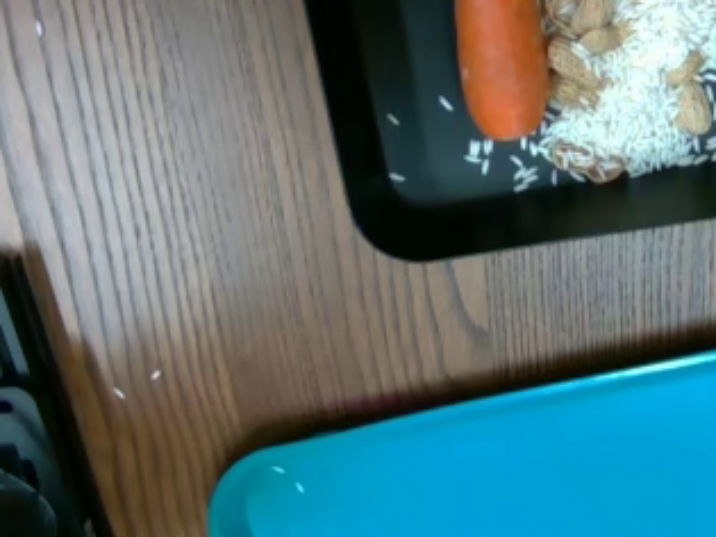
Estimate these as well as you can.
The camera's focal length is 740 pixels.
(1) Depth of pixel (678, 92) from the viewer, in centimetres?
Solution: about 26.3 cm
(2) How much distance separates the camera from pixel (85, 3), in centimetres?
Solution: about 29.6 cm
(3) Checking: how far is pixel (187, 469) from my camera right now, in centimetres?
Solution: about 36.7 cm
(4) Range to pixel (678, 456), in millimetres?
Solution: about 323 mm
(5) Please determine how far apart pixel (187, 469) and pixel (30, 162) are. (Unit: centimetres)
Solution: about 16.1 cm
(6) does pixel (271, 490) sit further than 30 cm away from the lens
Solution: yes
